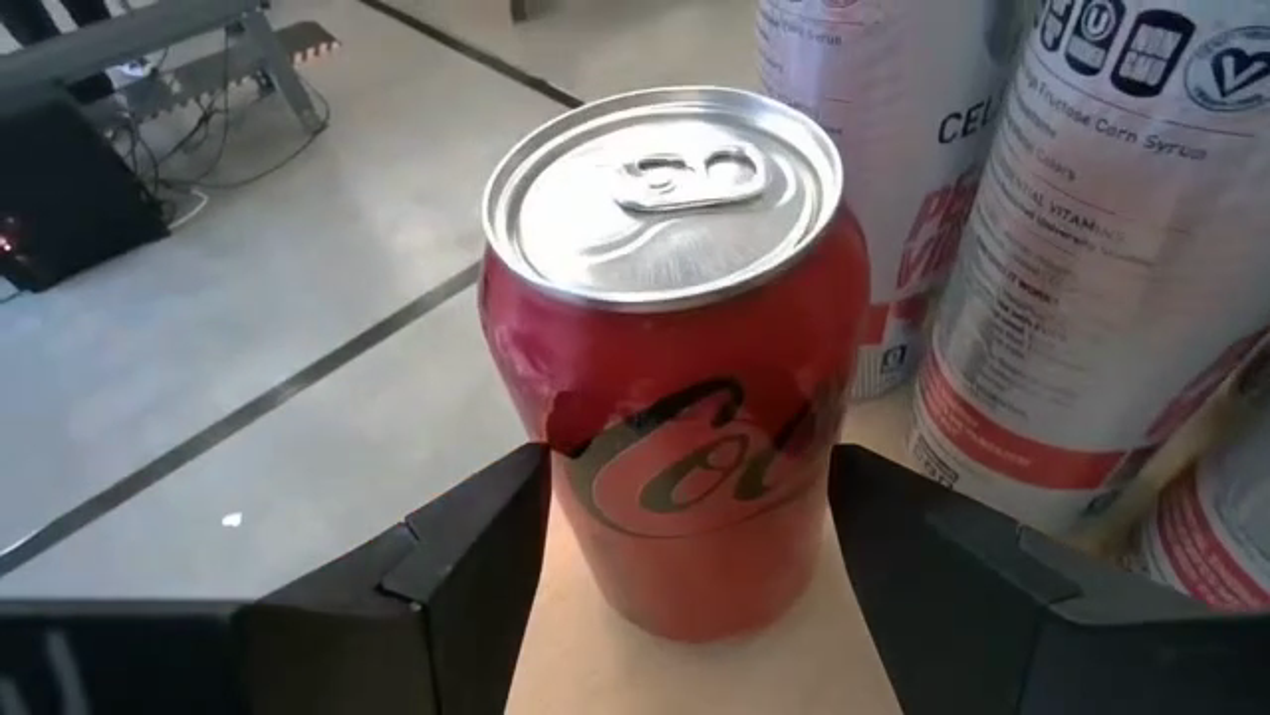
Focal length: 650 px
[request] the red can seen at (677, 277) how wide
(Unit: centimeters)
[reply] 5.6
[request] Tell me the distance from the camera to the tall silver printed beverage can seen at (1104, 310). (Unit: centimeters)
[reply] 11.3
